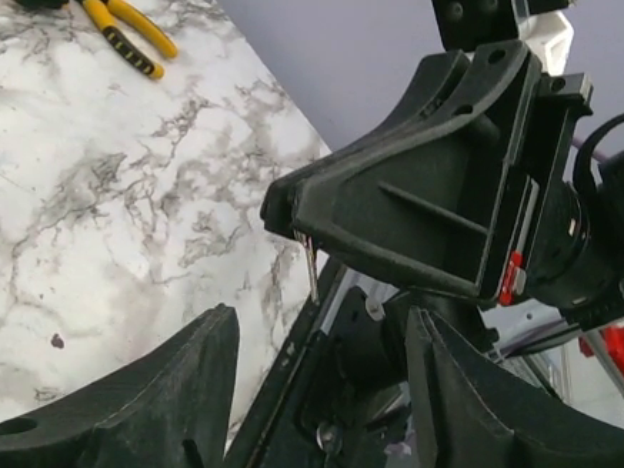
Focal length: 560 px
<question>Tell me whether pixel column 94, row 431 is closer to the camera than pixel column 180, row 240. (yes/no)</question>
<answer>yes</answer>
<question>Is pixel column 257, row 424 at a shallower depth than pixel column 59, row 395? (yes/no)</question>
<answer>no</answer>
<question>quick q: pixel column 286, row 380 farther from cam than pixel column 19, row 263? (yes/no)</question>
<answer>yes</answer>
<question>Work out how far pixel column 361, row 445 is from the camera's viewpoint.</question>
<answer>50.3 cm</answer>
